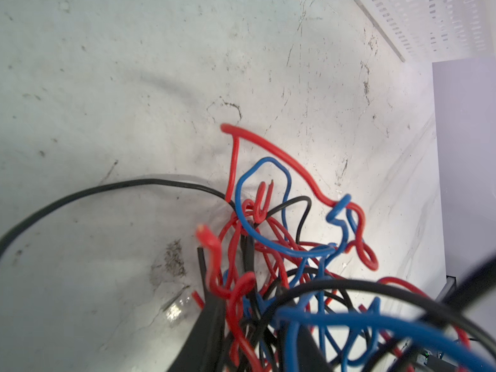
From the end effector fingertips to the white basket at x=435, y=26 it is 35.6 centimeters.
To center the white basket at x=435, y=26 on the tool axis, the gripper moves 22.7 centimeters right and 12.6 centimeters up.
